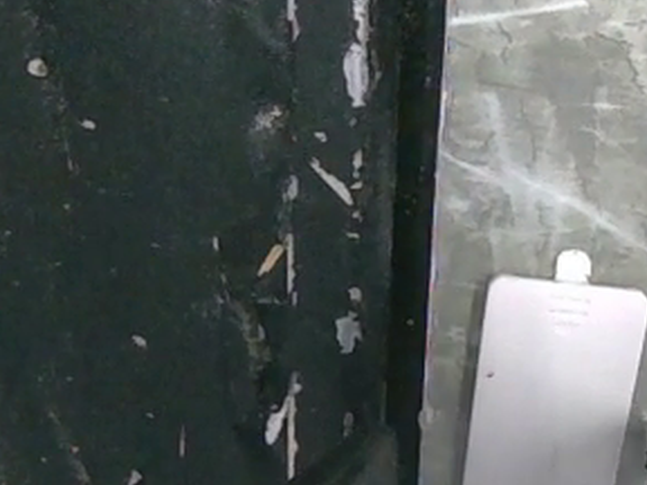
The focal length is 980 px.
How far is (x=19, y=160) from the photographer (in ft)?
0.473

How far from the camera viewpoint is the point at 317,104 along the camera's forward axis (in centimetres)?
13.5

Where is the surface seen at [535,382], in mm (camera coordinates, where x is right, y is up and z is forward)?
(32, -21, 146)

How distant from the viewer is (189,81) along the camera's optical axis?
137 millimetres

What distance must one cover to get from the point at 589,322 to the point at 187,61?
6.6 centimetres

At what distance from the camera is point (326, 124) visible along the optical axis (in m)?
0.136

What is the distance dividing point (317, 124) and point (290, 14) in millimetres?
14

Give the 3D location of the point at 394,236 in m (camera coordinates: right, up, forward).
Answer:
(0.010, 0.001, 0.141)

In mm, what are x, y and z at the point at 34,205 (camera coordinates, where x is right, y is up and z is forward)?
(-38, 5, 146)

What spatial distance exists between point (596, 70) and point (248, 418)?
0.074 metres

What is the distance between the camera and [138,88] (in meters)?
0.138

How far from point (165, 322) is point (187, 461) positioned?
0.078ft

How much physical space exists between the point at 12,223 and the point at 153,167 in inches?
0.85

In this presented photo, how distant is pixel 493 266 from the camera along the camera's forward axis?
141 mm

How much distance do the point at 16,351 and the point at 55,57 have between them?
0.044 m

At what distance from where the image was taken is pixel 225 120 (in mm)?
138

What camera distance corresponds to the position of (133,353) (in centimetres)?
15.2

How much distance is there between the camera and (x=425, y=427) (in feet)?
0.496
